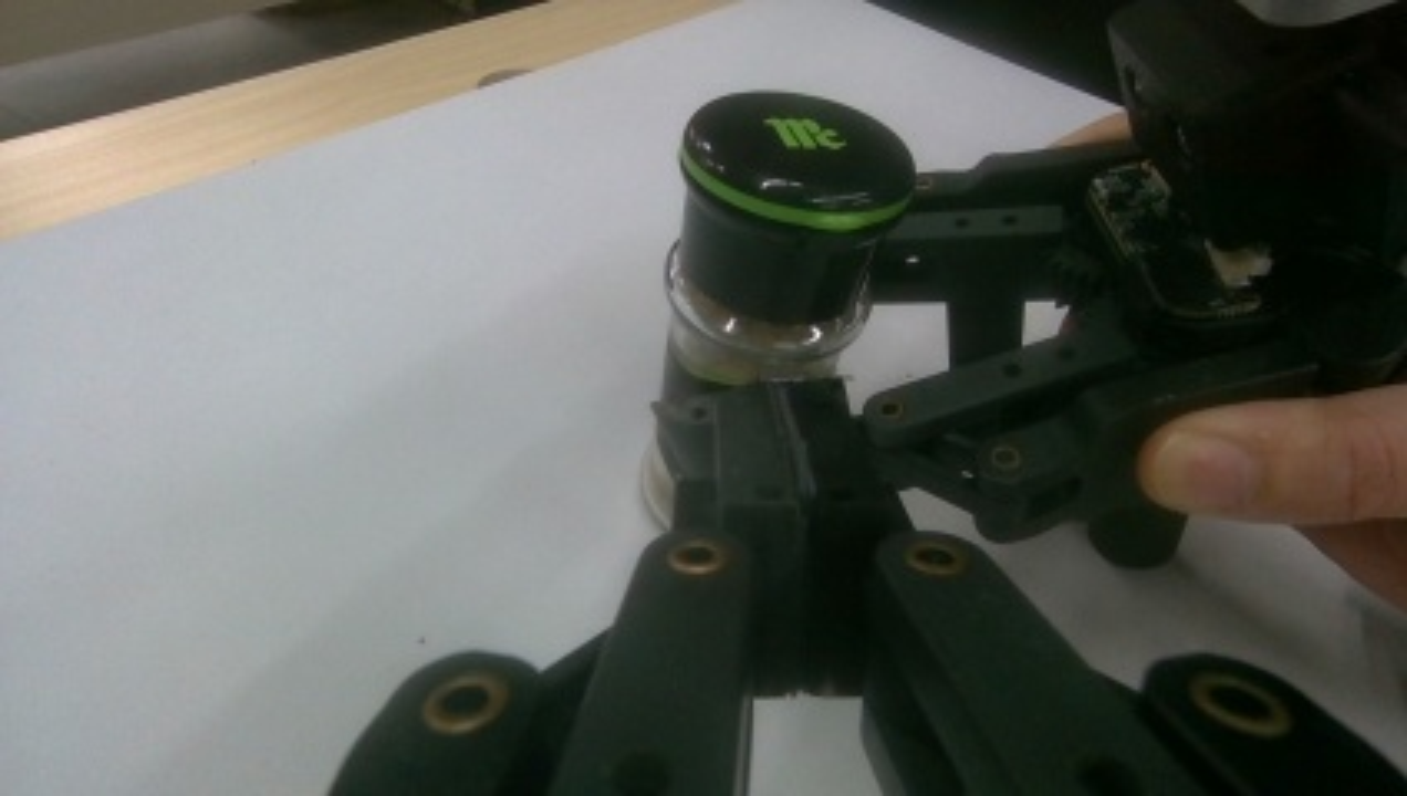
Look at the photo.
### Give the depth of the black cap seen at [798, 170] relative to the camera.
11.5 cm.

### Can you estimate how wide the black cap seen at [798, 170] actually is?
3.6 cm.

